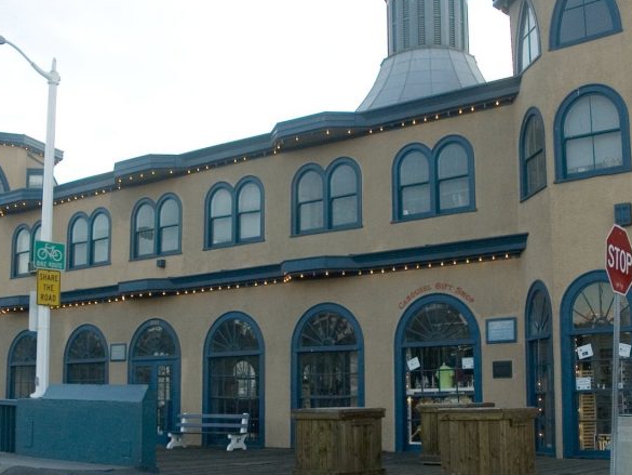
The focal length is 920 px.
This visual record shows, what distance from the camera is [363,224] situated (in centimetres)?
2236

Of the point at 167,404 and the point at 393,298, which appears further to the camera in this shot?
the point at 167,404

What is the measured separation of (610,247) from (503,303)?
9.27 m

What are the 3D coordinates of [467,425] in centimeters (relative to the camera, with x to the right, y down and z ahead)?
(216, 269, 1298)

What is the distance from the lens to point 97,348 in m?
28.5

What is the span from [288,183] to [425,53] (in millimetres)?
11264

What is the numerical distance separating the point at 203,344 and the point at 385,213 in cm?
678

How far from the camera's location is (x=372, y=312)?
2179cm

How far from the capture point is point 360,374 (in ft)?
71.5

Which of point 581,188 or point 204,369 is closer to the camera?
point 581,188

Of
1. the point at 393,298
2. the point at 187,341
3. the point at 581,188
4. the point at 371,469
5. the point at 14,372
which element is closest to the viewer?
the point at 371,469

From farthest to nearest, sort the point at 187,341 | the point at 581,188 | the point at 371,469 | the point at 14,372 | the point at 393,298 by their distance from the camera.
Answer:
the point at 14,372 > the point at 187,341 > the point at 393,298 > the point at 581,188 > the point at 371,469

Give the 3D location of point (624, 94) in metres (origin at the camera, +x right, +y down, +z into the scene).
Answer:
(6.00, -2.78, 17.62)

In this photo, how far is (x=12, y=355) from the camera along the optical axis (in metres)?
31.3

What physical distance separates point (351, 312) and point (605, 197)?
7111 millimetres

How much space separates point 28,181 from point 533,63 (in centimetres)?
2250

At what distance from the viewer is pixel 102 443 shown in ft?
49.1

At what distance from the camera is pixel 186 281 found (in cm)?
2565

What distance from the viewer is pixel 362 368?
856 inches

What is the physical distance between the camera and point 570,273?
58.1 ft

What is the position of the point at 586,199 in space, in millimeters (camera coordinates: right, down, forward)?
(5292, -746, 17765)

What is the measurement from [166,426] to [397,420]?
7866 mm

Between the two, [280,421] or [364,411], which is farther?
[280,421]
